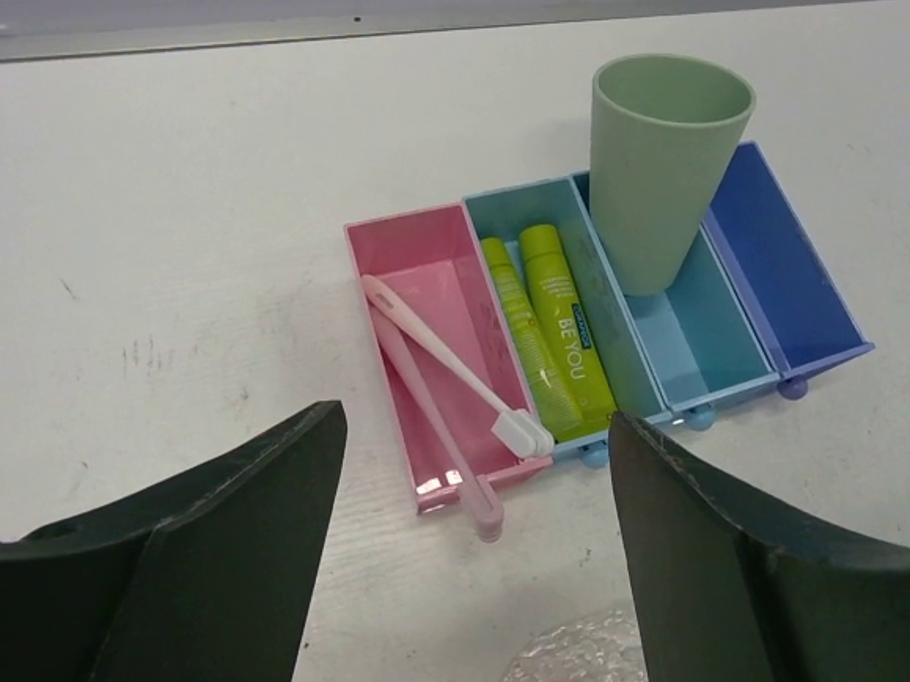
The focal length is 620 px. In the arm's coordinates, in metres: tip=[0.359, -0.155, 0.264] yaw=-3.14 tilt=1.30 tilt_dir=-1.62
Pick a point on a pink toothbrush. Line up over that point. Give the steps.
Pink toothbrush: pixel (478, 498)
Where the gripper would land: (418, 536)
Offset right in the picture ~ 0.023 m
Offset up in the picture ~ 0.009 m
Picture right, in the arm's axes = (cos(yaw), sin(yaw)) = (cos(-3.14), sin(-3.14)) = (-1.000, -0.002)
Picture up, in the arm's axes = (-sin(yaw), cos(yaw)) = (0.002, -1.000)
Move = offset right * picture right + offset up * picture up = 0.023 * (-1.000, -0.002) + 0.009 * (0.002, -1.000) = (-0.023, -0.009) m
Goal = tip + move = (0.359, -0.155) + (-0.023, -0.009) = (0.336, -0.164) m
Length of the move = sqrt((-0.023)**2 + (-0.009)**2) = 0.025 m
Lined up before moving (within 0.02 m)? 0.025 >= 0.02, so no
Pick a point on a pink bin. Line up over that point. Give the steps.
Pink bin: pixel (423, 252)
Where the gripper would land: (418, 536)
Offset right in the picture ~ -0.010 m
Offset up in the picture ~ 0.179 m
Picture right, in the arm's axes = (cos(yaw), sin(yaw)) = (cos(-3.14), sin(-3.14)) = (-1.000, -0.002)
Picture up, in the arm's axes = (-sin(yaw), cos(yaw)) = (0.002, -1.000)
Move = offset right * picture right + offset up * picture up = -0.010 * (-1.000, -0.002) + 0.179 * (0.002, -1.000) = (0.010, -0.179) m
Goal = tip + move = (0.359, -0.155) + (0.010, -0.179) = (0.369, -0.334) m
Length of the move = sqrt(0.010**2 + (-0.179)**2) = 0.179 m
Lined up before moving (within 0.02 m)? 0.179 >= 0.02, so no
